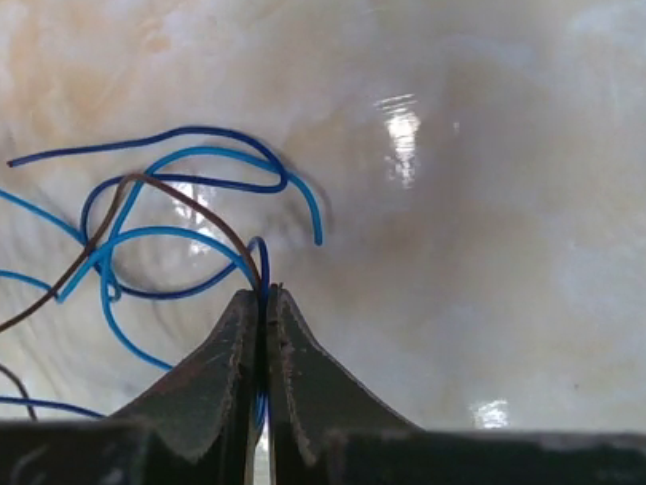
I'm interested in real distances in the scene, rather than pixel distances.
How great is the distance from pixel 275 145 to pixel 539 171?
62 millimetres

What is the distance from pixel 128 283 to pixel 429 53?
10.5 centimetres

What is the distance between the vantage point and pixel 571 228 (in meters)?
0.138

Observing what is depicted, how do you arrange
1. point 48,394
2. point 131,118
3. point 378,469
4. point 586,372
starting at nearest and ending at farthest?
point 378,469 → point 586,372 → point 131,118 → point 48,394

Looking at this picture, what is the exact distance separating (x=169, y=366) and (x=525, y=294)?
0.101m

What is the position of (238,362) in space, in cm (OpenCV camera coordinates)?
(-1.3, 1.9, 9.8)

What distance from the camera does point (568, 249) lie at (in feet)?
0.456

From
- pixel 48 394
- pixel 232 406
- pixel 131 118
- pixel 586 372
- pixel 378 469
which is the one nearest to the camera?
pixel 378 469

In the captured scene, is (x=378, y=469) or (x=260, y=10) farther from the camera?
(x=260, y=10)

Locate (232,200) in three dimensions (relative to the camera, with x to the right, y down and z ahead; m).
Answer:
(-0.024, -0.011, 0.163)

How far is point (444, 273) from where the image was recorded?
0.149 m

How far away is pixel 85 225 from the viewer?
0.180m

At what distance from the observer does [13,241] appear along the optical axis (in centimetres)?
19.1

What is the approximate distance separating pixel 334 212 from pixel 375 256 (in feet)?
0.048

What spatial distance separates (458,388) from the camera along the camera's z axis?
6.09 inches

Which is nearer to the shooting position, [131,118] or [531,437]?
[531,437]

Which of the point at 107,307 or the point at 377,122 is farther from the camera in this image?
the point at 107,307

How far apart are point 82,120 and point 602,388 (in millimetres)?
149

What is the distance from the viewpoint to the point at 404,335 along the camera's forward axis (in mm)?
156

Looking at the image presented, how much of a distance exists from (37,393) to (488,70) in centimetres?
17.0

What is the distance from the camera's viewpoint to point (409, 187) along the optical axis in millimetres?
147

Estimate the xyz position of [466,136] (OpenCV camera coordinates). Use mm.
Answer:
(32, -24, 140)

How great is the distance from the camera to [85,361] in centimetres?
19.2
